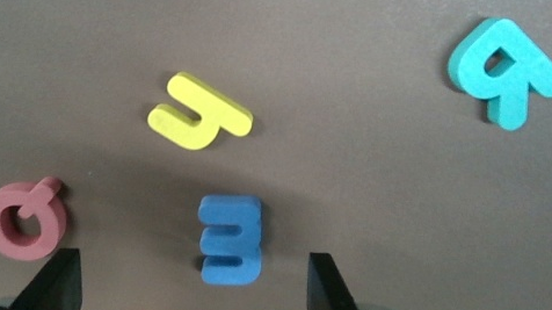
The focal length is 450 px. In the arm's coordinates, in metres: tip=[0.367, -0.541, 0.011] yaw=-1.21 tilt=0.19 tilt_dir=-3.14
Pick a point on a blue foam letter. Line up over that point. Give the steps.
Blue foam letter: pixel (524, 70)
Going straight down, the gripper lands at: (199, 253)
Error right in the image: about 0.112 m
Error up in the image: about 0.075 m
Image right, in the arm's axes = (cos(yaw), sin(yaw)) = (cos(-1.21), sin(-1.21)) = (0.353, -0.936)
Image up, in the arm's axes = (-sin(yaw), cos(yaw)) = (0.936, 0.353)
Move = error right * image right + error up * image up = 0.112 * (0.353, -0.936) + 0.075 * (0.936, 0.353) = (0.110, -0.078) m
New position = tip + move = (0.367, -0.541) + (0.110, -0.078) = (0.477, -0.619) m
Distance to move = sqrt(0.110^2 + (-0.078)^2) = 0.135 m
Lined up before moving (within 0.02 m)? 0.135 >= 0.02, so no
